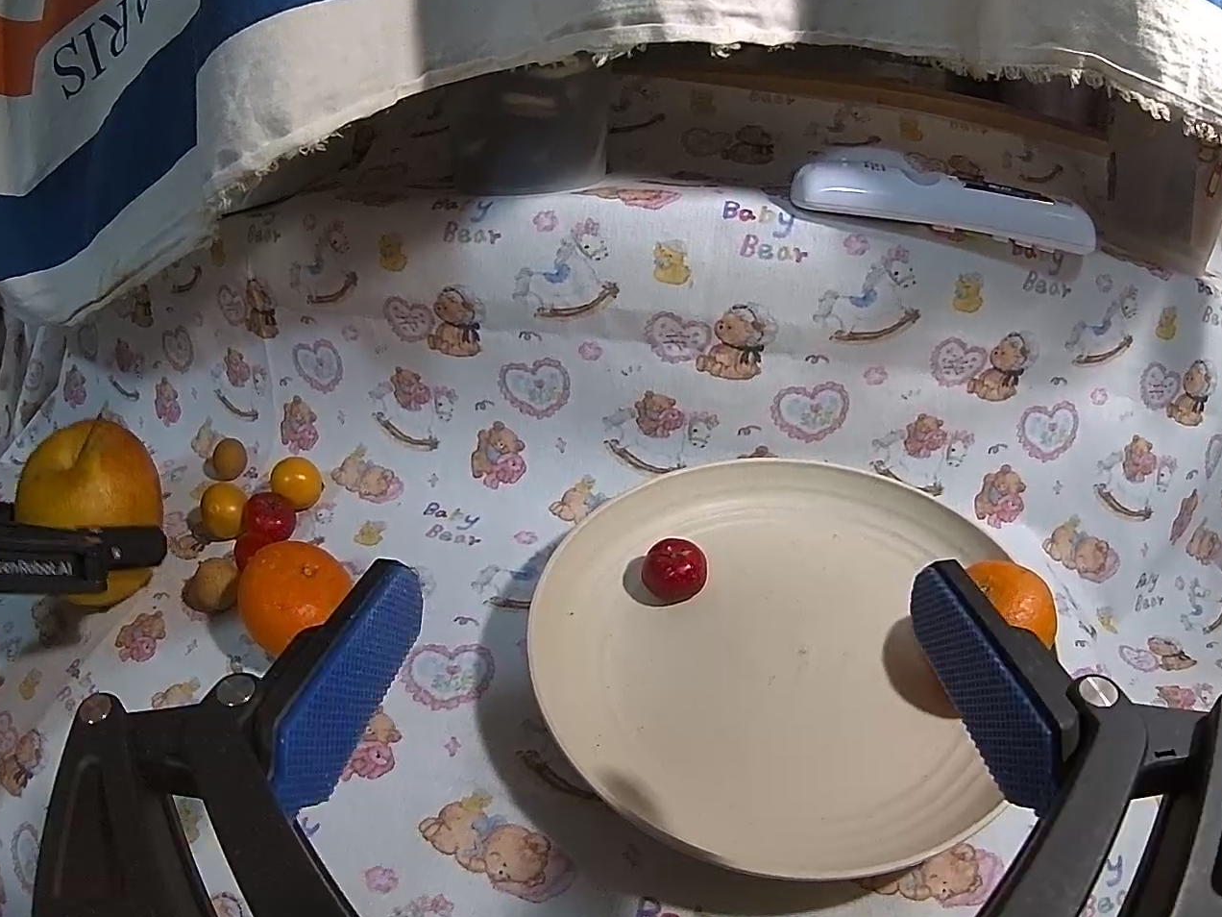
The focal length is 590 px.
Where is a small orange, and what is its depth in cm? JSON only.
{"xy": [1014, 601], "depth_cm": 16.9}
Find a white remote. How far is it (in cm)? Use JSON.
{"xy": [942, 207], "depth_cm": 21.6}
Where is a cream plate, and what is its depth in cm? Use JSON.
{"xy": [765, 706], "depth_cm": 18.2}
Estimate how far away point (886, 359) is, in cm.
25.9
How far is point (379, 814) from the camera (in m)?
0.136
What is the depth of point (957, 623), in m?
0.086
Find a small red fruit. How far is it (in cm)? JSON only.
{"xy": [673, 567], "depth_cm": 22.3}
